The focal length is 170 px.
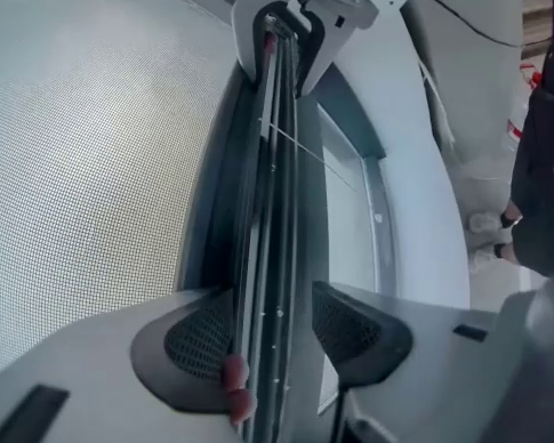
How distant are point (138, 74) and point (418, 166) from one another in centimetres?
96.7

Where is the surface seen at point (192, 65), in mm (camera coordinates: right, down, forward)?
(-117, -215, 168)

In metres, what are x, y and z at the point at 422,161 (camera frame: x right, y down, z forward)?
(0.672, -0.260, 0.635)

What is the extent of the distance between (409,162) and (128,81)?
3.205 feet

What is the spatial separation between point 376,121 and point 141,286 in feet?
2.771

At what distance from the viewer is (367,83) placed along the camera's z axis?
1.430 feet

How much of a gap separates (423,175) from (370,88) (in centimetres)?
45.0

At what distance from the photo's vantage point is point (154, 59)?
0.132m

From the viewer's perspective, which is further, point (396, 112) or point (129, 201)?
point (396, 112)

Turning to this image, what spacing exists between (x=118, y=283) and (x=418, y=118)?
38.24 inches

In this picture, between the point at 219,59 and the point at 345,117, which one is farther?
the point at 345,117

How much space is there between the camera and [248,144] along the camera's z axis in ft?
0.370

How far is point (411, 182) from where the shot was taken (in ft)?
2.150

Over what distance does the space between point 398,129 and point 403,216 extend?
38.5cm

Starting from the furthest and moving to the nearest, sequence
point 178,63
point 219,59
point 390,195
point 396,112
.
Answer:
point 390,195 > point 396,112 > point 219,59 > point 178,63

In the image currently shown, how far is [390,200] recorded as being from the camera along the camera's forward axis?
0.713 meters

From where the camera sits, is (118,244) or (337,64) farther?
(337,64)

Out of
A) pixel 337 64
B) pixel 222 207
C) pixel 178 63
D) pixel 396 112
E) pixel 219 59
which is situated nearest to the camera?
pixel 222 207

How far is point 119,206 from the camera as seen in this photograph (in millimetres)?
118

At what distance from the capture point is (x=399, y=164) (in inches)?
27.95

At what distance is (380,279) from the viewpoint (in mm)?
616

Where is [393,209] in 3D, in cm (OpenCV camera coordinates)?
(52.1, -4.5, 69.3)

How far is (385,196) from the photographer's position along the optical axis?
712 mm
